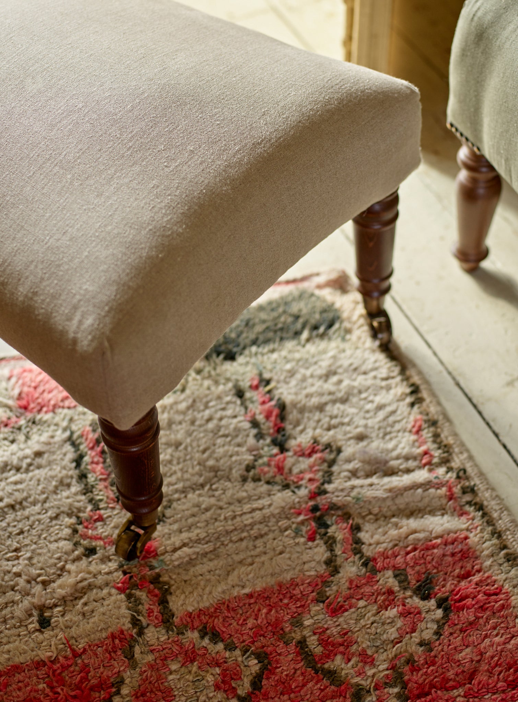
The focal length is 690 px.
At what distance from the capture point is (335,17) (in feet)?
5.21

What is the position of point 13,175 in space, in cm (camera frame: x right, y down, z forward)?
(-20, -15, 57)

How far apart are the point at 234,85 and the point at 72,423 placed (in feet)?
1.52

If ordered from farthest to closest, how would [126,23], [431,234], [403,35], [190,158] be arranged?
[403,35], [431,234], [126,23], [190,158]

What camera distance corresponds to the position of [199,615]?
27.5 inches

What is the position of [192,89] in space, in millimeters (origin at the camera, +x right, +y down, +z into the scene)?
(-60, -237, 622)

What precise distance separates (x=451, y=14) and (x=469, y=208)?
0.82 meters

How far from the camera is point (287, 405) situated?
880 millimetres

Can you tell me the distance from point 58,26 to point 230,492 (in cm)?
53

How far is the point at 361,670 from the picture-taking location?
657 millimetres

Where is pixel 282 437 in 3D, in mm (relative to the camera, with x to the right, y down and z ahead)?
(29, 107, 848)

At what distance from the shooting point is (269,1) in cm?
166

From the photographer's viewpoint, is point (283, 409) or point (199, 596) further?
point (283, 409)

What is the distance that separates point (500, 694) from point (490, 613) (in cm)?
8

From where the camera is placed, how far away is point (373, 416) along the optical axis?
34.1 inches

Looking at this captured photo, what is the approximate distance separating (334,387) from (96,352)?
1.49 ft

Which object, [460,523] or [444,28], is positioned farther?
[444,28]

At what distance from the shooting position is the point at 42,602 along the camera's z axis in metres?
0.71

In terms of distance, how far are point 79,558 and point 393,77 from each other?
1.99ft

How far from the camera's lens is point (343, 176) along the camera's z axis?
652mm

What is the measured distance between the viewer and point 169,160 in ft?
1.86

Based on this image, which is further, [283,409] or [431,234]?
[431,234]

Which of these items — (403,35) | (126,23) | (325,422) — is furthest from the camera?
(403,35)
